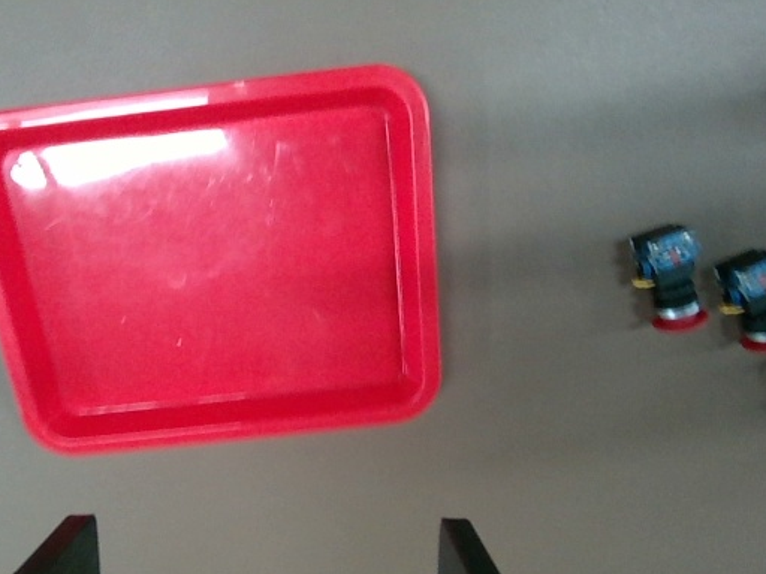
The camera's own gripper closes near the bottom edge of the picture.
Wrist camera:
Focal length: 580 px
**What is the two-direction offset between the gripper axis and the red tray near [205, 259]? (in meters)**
Left: 0.067 meters and up: 0.094 meters

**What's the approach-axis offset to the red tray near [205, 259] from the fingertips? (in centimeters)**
29.2 centimeters

